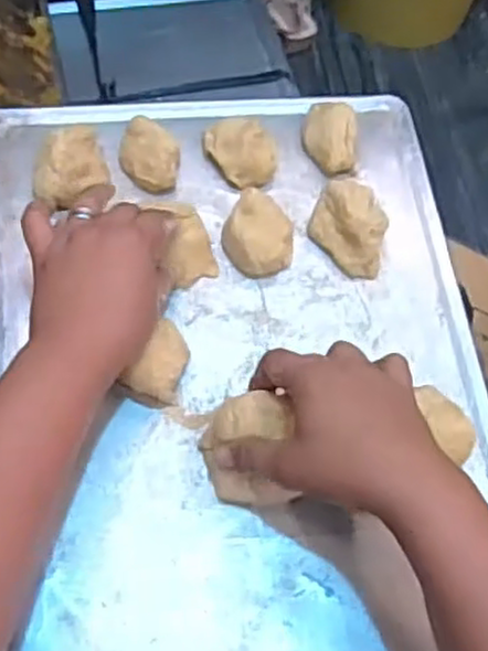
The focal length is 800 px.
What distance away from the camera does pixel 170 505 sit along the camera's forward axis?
0.492 m

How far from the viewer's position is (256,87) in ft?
3.290

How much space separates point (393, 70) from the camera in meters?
1.274

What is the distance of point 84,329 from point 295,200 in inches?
8.39

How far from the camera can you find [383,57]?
1283 mm

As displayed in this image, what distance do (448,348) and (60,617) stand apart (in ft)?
0.996

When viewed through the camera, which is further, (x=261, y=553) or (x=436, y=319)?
(x=436, y=319)

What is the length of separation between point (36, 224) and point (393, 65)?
0.932 meters

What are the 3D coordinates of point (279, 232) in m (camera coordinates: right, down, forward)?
(0.025, -0.065, 0.555)

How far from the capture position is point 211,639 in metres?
0.459

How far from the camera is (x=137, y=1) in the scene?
1.065 meters

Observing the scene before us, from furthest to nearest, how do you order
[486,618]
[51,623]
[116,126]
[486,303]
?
[486,303] > [116,126] > [51,623] > [486,618]

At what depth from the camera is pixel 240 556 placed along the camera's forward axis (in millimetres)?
481

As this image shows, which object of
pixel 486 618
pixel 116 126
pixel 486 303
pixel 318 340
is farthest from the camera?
pixel 486 303

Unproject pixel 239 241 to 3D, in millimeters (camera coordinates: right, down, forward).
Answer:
(-3, -58, 555)

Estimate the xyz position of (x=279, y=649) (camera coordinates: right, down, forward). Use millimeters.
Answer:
(21, 185, 460)

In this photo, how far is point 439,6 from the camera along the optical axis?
124.0 centimetres

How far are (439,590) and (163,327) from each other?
23.8cm

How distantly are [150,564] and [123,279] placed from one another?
16.9cm

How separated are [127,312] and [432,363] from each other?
0.213m

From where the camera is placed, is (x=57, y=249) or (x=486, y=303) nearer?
(x=57, y=249)

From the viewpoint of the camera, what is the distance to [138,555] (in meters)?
0.479
